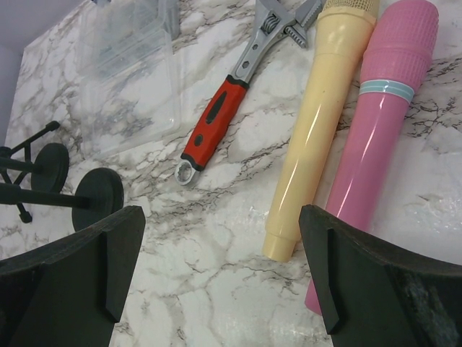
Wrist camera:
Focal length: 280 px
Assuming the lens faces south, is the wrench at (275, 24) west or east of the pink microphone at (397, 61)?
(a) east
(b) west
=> a
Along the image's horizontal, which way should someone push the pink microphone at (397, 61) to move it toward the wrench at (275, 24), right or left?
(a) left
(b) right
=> a
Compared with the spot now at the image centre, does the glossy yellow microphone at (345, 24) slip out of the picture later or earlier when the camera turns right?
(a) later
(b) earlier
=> a
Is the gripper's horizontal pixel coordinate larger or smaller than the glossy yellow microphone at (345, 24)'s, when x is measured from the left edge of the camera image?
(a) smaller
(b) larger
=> a
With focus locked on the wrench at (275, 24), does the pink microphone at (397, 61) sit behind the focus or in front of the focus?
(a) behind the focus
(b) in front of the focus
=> b
